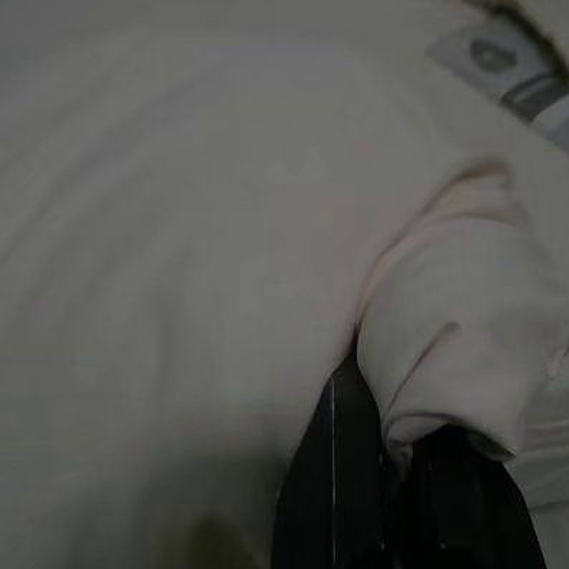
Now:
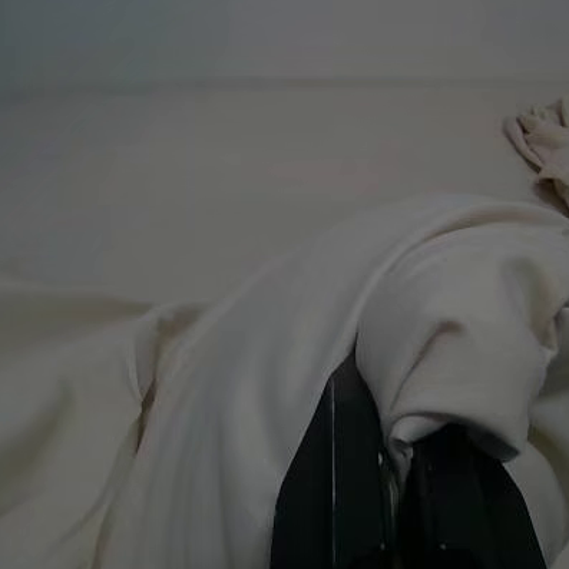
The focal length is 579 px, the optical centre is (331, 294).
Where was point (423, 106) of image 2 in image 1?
out of view
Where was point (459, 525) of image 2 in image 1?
on the gripper
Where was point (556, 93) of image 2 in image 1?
out of view
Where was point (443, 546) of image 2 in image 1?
on the gripper
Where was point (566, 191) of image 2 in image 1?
out of view
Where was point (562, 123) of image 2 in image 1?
out of view
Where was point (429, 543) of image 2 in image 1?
on the gripper
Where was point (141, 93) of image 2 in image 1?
out of view
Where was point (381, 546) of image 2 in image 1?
on the gripper
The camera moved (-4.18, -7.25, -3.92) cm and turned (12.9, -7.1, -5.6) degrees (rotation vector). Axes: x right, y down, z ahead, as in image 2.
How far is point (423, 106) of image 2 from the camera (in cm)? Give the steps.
Match in image 1: out of view, so can't triangulate
Depth by eye ≈ 89.7 cm
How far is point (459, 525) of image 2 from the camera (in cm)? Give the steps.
Match in image 1: it moves with the camera, so can't triangulate
Depth by eye ≈ 6.8 cm
